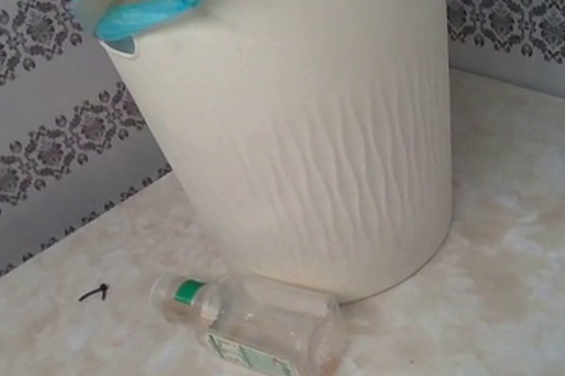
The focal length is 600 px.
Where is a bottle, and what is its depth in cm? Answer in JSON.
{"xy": [280, 329], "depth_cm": 42.2}
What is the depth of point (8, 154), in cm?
68.5
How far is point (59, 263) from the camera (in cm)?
65.0
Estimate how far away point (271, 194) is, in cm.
41.0
